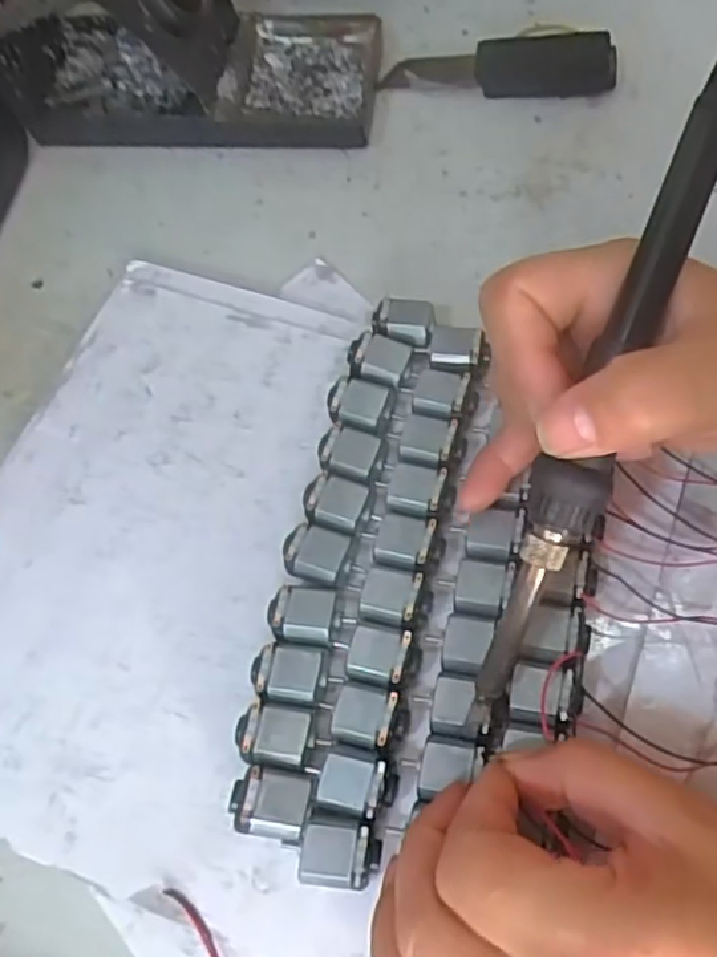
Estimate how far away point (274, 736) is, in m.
0.25
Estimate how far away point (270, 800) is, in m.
0.24
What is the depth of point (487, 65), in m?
0.36
